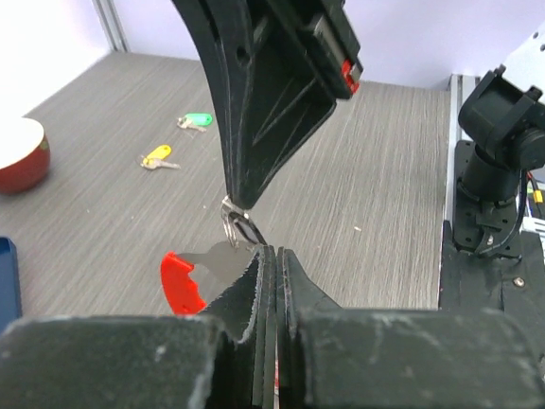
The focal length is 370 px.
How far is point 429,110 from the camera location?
59.7 centimetres

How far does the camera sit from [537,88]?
328 millimetres

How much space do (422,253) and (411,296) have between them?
0.194 ft

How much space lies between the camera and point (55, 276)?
415 mm

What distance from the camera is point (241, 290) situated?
0.098 m

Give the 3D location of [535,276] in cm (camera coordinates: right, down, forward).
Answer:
(27.2, 7.5, 37.2)

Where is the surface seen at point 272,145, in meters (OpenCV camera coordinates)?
(0.000, -0.032, 0.204)

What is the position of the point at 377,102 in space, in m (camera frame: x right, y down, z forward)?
(0.178, -0.171, 0.621)

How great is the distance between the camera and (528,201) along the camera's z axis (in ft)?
1.485

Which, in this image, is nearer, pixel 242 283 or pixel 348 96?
pixel 242 283

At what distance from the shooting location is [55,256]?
436mm

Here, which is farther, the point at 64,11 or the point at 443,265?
the point at 64,11

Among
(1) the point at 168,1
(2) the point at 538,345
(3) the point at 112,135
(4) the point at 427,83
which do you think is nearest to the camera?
(2) the point at 538,345

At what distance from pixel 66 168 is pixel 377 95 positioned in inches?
20.02

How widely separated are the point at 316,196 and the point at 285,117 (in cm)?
28.3

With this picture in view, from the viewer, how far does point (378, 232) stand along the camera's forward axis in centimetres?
43.0

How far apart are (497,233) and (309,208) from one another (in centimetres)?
21.4

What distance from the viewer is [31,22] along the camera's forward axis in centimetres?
67.1

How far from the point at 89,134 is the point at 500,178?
0.588 m

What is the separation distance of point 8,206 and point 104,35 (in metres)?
0.497

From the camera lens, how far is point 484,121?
36.4 centimetres

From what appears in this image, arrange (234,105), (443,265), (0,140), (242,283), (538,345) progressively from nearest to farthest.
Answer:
(242,283), (234,105), (538,345), (443,265), (0,140)

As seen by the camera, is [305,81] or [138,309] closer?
[305,81]
